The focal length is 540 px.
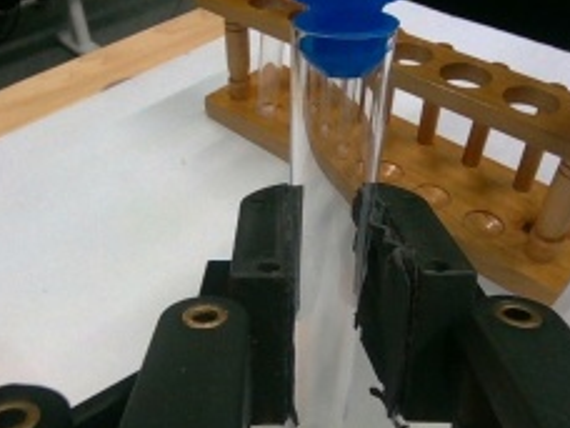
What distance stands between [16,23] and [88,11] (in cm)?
25.8

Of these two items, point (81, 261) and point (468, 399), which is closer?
point (468, 399)

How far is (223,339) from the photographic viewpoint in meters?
0.067

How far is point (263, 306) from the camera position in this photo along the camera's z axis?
0.077 metres

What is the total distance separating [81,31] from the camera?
5.588 ft

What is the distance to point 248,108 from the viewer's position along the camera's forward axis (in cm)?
34.7

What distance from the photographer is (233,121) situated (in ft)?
1.146

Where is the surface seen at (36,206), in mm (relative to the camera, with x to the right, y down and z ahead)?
(-140, -4, 303)

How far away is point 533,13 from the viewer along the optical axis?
0.824 meters

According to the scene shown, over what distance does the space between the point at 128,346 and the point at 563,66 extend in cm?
37.0

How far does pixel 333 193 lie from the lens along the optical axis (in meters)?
0.074

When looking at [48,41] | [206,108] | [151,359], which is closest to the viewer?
[151,359]

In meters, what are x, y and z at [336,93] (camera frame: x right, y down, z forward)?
(0.006, -0.014, 0.066)

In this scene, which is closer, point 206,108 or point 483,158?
point 483,158

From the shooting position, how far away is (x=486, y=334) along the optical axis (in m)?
0.068

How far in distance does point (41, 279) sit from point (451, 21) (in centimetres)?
39.0

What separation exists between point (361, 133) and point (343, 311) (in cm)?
2.9
